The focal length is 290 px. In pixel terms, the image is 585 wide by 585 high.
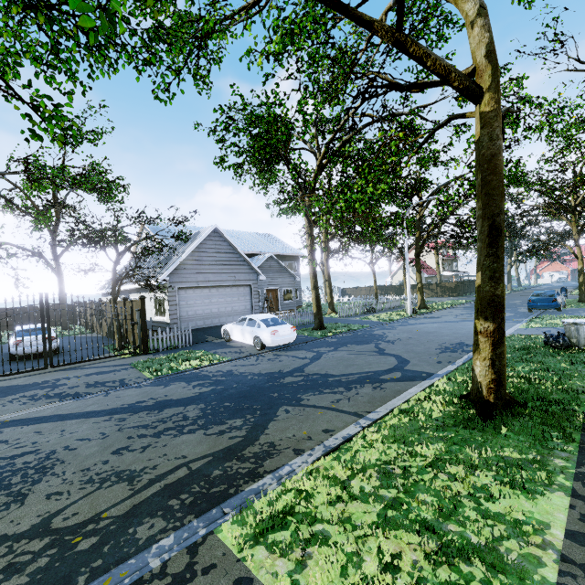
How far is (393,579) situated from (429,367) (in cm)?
723

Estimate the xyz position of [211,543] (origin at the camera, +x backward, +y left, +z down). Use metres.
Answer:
(-3.13, 0.87, 2.69)

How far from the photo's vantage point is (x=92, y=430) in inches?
239

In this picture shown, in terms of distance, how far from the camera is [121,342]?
14328 millimetres

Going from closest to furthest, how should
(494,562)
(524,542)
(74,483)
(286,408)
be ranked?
(494,562) < (524,542) < (74,483) < (286,408)

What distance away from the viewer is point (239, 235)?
3259cm

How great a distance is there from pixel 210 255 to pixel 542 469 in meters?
16.8

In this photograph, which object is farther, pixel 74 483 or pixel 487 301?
pixel 487 301

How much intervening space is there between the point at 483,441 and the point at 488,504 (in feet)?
4.68

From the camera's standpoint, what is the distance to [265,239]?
3419cm

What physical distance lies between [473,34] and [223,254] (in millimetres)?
15050

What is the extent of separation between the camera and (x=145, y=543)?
322 cm

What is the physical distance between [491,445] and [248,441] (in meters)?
3.92

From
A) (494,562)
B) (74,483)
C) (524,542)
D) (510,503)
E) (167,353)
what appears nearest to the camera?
(494,562)

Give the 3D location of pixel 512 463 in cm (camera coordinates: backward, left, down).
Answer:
(-390, -293, 229)

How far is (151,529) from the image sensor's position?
11.1 feet

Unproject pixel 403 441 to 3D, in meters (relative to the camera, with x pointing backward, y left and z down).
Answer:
(-4.76, -1.81, 2.43)

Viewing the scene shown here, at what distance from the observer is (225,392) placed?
7844mm

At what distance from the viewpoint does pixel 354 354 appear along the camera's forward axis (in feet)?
36.9

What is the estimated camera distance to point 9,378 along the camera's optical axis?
10.3 m

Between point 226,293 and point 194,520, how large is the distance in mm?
15495

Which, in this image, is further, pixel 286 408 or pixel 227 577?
pixel 286 408

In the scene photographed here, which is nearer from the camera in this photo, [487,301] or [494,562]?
[494,562]
